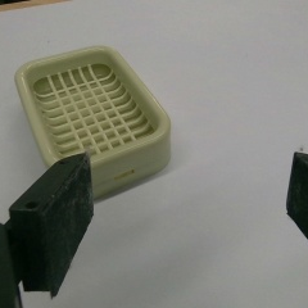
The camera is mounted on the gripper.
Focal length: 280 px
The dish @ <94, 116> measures 84mm across.
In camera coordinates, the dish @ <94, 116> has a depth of 208mm.
